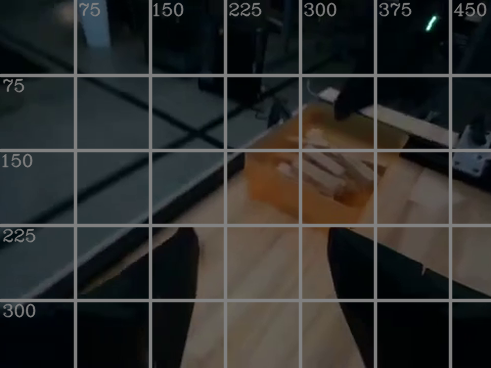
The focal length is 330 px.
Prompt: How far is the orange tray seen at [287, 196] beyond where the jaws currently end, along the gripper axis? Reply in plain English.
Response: Looking down the gripper's axis, the fingertips are behind the orange tray seen at [287, 196] by 34.6 centimetres.

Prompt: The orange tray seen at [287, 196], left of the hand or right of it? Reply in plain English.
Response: To center on the orange tray seen at [287, 196], the arm must translate right.

